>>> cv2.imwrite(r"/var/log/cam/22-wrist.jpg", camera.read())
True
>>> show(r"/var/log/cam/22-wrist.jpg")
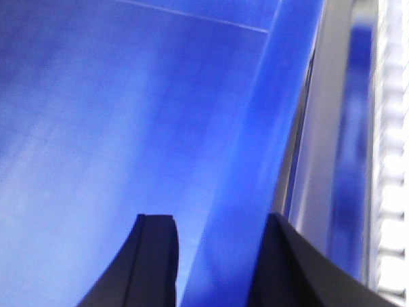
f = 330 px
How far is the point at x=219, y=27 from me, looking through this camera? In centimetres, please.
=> 31.0 centimeters.
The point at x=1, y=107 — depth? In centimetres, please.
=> 30.9 centimeters.
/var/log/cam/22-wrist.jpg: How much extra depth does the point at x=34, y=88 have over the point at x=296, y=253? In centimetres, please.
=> 21.0 centimeters.
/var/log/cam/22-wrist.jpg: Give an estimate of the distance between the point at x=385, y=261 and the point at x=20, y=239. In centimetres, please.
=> 31.4 centimeters.
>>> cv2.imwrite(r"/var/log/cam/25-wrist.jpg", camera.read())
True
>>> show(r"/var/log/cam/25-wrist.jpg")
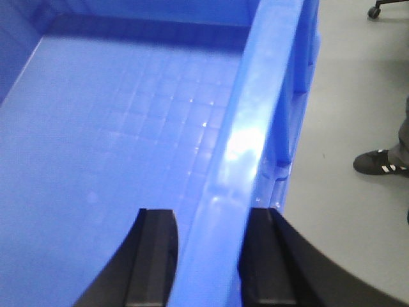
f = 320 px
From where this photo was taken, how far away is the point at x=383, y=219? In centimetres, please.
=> 100.5 centimeters.
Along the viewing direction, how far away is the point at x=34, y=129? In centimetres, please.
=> 33.5 centimeters.
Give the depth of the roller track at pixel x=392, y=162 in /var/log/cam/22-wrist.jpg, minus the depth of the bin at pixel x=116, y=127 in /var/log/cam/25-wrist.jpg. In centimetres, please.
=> 6.6 centimeters.
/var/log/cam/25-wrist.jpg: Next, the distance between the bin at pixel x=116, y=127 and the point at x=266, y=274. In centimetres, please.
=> 25.0 centimeters.
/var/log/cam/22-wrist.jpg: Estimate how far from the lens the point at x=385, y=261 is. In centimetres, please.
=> 31.8 centimeters.
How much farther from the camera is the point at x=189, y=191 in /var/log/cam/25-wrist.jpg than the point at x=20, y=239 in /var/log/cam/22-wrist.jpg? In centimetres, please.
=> 5.5 centimeters.
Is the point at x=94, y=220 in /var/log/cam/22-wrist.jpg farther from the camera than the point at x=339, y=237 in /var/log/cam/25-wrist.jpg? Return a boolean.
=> False
